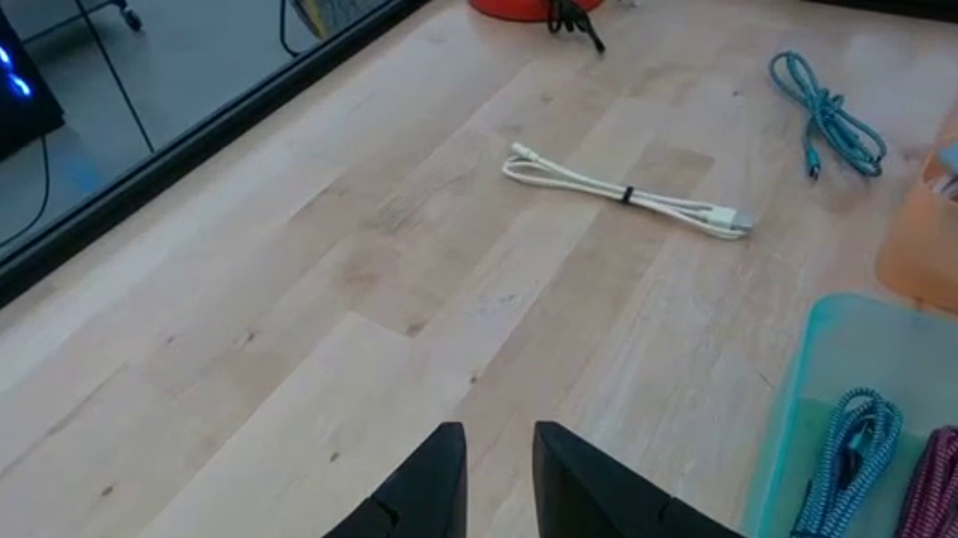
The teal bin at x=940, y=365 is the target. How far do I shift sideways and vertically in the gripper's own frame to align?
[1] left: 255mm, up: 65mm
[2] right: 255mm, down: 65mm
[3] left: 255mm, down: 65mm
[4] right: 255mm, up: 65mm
2
